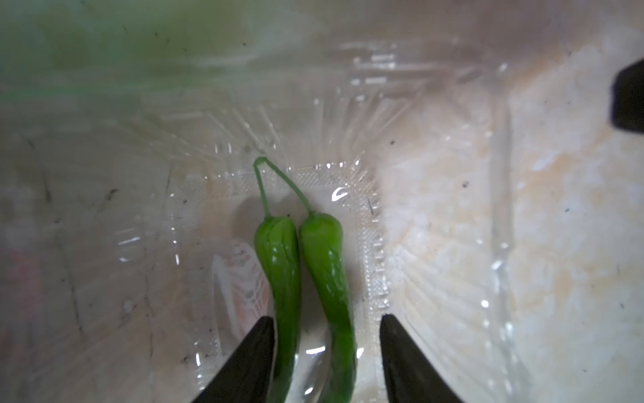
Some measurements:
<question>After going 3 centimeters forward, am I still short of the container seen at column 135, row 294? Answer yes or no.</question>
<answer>no</answer>
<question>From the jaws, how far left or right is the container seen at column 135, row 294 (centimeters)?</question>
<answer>8.7 centimeters left to line up with the container seen at column 135, row 294.</answer>
